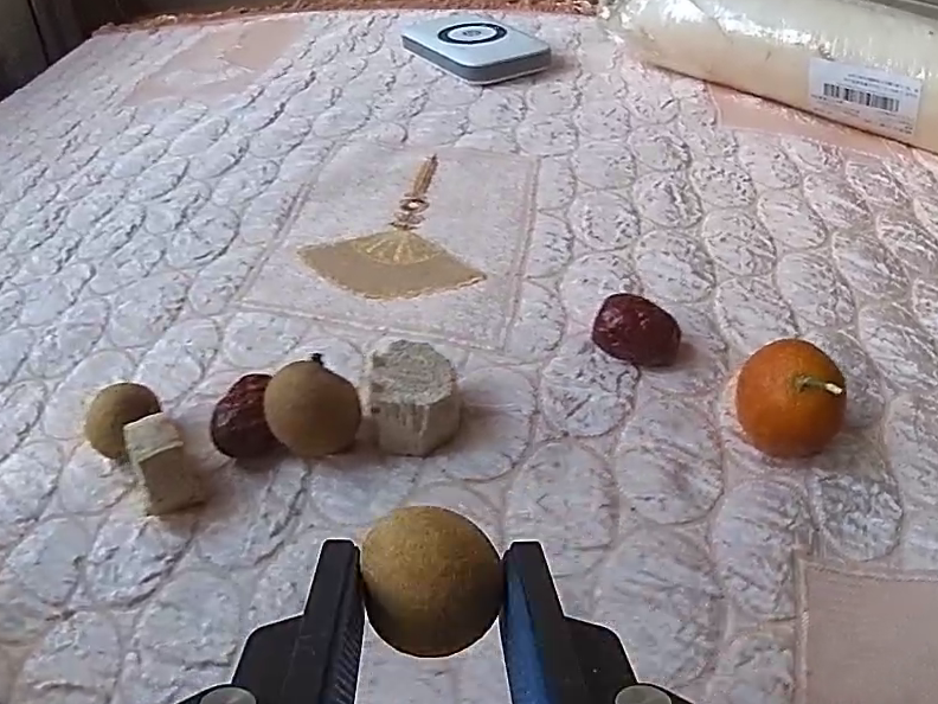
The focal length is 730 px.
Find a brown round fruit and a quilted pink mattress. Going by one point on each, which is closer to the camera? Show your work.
Brown round fruit: at (426, 563), depth ~ 11.0 cm
Quilted pink mattress: at (78, 258), depth ~ 31.0 cm
Comparison: 11.0 < 31.0
Answer: brown round fruit
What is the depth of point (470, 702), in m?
0.155
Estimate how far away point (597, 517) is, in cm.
18.7
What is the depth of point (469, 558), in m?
0.111
